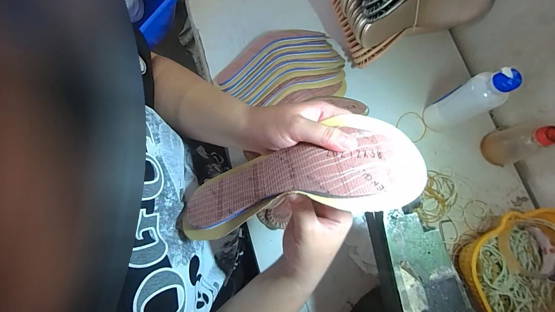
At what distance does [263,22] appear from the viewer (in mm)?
582

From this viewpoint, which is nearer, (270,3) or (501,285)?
(501,285)

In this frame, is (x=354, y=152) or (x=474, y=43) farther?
(x=474, y=43)

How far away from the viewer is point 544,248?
42.9cm

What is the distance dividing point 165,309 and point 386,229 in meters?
0.246

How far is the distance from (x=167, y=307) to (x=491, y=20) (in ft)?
2.186

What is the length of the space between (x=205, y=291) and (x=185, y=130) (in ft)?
0.668

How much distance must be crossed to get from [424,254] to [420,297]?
4.6cm

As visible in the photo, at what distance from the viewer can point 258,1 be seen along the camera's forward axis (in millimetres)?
595

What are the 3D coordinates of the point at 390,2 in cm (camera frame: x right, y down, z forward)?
(16.3, -22.1, 39.0)

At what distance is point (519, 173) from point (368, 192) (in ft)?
1.540

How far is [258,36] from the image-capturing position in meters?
0.573

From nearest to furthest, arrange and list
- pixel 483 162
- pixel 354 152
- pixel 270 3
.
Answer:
pixel 354 152 < pixel 483 162 < pixel 270 3

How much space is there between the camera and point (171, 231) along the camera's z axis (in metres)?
0.288

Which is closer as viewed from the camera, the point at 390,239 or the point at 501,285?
the point at 390,239

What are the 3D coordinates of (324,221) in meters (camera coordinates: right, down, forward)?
(0.050, 0.068, 0.283)

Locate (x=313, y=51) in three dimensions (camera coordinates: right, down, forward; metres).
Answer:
(0.068, -0.198, 0.514)

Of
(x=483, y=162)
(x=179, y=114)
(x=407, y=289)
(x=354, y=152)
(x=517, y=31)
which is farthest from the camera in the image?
(x=483, y=162)

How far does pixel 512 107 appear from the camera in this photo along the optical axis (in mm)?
496

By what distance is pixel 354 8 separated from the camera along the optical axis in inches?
17.93

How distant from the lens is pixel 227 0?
594 millimetres

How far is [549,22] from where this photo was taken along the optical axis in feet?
1.346
